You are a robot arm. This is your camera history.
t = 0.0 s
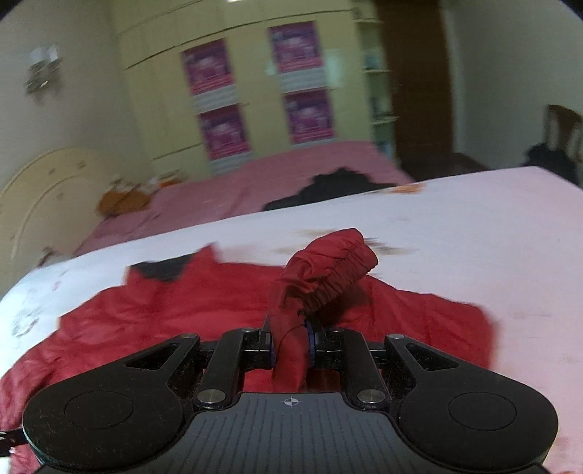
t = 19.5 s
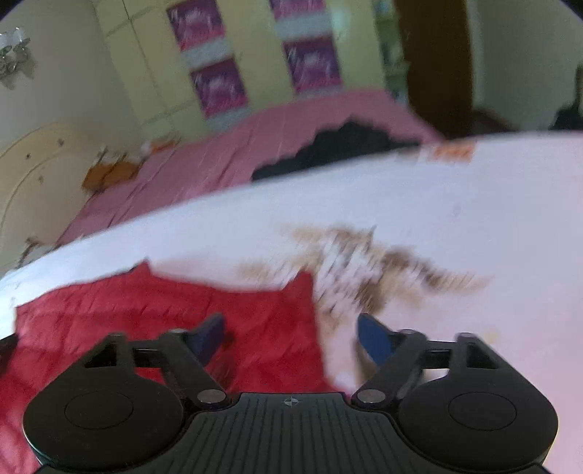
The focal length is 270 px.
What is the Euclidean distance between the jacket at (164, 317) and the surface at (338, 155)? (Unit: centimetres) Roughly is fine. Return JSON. {"estimate_cm": 68}
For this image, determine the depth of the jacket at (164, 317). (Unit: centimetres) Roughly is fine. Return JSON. {"estimate_cm": 18}
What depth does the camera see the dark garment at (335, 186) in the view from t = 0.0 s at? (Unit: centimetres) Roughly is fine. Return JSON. {"estimate_cm": 102}
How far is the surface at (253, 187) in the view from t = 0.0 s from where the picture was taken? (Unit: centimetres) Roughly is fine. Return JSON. {"estimate_cm": 140}
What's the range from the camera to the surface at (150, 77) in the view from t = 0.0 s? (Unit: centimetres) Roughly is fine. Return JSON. {"estimate_cm": 178}
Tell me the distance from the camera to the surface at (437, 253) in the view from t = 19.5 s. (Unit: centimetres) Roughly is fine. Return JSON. {"estimate_cm": 21}
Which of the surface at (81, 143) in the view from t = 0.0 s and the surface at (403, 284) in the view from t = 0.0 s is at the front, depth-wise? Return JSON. {"estimate": "surface at (403, 284) in the view from t = 0.0 s"}
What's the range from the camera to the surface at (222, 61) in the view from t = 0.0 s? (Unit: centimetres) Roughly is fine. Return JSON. {"estimate_cm": 179}
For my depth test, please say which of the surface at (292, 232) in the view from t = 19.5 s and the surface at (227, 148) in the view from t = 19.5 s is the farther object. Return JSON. {"estimate": "surface at (227, 148) in the view from t = 19.5 s"}
